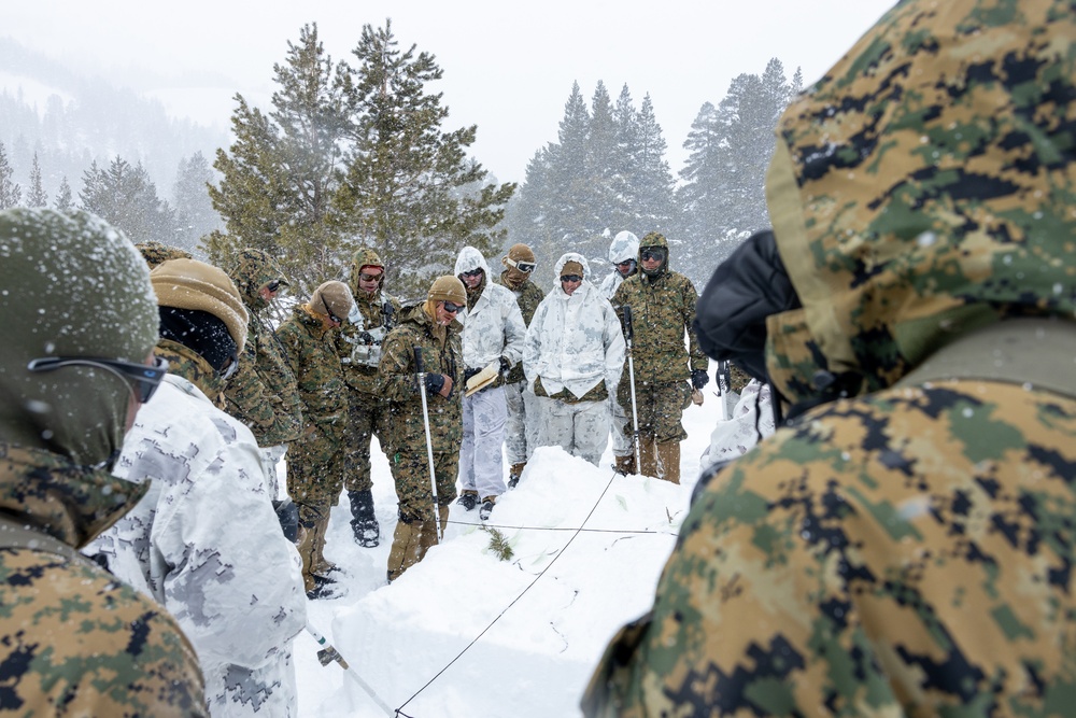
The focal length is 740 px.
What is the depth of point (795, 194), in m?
1.323
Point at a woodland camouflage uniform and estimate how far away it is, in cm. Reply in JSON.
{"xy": [364, 390], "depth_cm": 467.7}
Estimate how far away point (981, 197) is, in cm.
124.1
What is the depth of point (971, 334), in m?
1.243
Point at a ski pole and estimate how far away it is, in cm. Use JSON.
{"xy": [427, 437], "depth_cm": 430.9}
